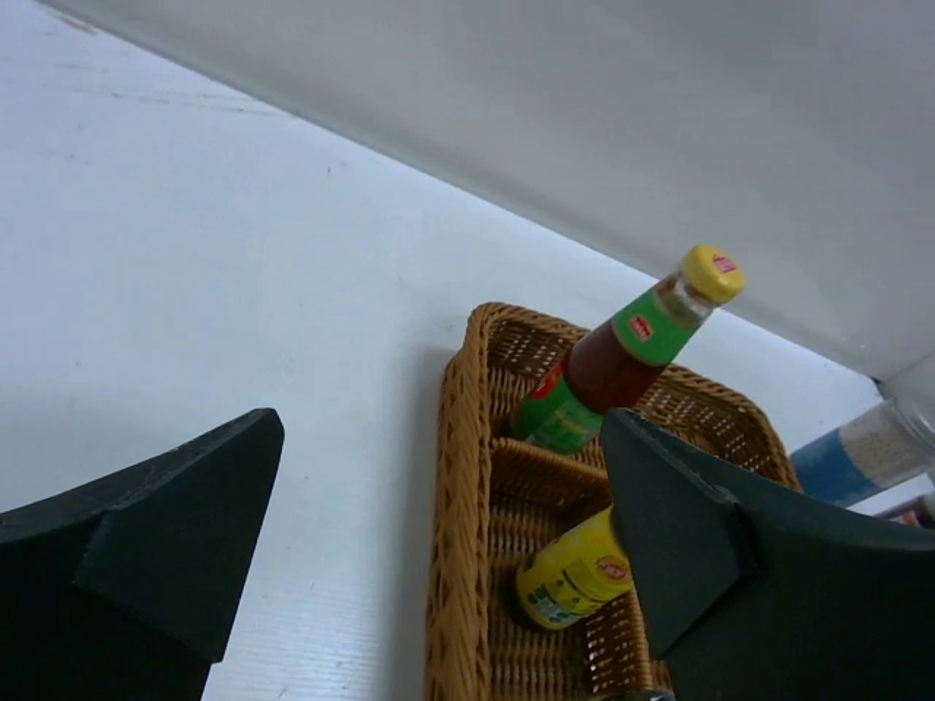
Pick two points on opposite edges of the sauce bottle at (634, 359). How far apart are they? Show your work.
Real size: about 4.3 cm
Opposite edges: (600, 325), (654, 379)
Size in the image = sqrt((654 - 600)^2 + (379 - 325)^2) = 76 px
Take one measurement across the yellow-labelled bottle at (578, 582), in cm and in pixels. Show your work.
Real size: about 4.1 cm
Opposite edges: (552, 541), (596, 610)
Size in the image = sqrt((596 - 552)^2 + (610 - 541)^2) = 82 px
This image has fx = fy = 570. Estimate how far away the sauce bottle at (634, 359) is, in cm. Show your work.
Depth = focal length * real size / size in the image = 570 * 4.3 / 76 = 32.2 cm
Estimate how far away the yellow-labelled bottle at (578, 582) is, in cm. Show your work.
Depth = focal length * real size / size in the image = 570 * 4.1 / 82 = 28.5 cm
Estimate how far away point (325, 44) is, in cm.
53.4
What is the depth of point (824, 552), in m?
0.059
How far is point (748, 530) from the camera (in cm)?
7.5
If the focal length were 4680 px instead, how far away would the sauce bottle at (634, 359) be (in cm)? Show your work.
Depth = focal length * real size / size in the image = 4680 * 4.3 / 76 = 264.8 cm
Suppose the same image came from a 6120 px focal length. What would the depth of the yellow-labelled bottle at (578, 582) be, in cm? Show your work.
Depth = focal length * real size / size in the image = 6120 * 4.1 / 82 = 306.0 cm
